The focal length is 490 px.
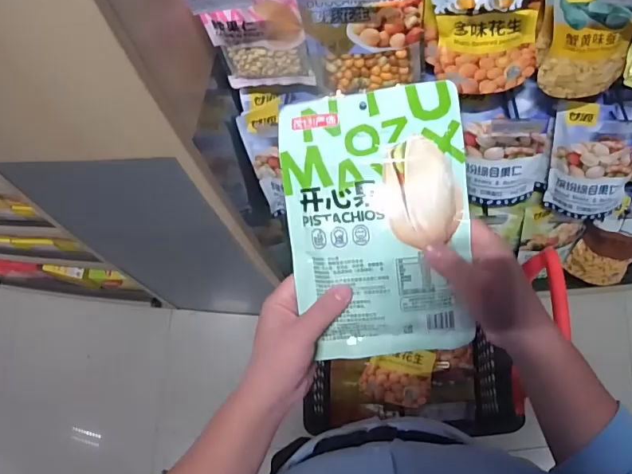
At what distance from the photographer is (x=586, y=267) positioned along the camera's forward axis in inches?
48.76

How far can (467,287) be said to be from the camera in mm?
396

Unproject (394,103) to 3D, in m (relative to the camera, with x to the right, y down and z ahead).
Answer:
(0.069, -0.117, 0.414)

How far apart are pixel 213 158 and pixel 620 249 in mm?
1039

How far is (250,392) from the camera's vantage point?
423 mm

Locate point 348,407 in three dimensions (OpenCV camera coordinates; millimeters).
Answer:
(77, 431, 1177)

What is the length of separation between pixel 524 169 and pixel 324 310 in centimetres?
72.7

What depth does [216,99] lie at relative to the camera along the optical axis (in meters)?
0.908

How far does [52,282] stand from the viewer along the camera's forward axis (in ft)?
5.107

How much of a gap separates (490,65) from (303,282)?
47.9 centimetres

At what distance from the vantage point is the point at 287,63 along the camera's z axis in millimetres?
780

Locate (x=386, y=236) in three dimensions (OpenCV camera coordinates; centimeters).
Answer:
(6.2, 0.0, 42.7)

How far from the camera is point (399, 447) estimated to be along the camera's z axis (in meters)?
0.438

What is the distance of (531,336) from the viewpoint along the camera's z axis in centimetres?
37.9

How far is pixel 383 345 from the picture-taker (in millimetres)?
450
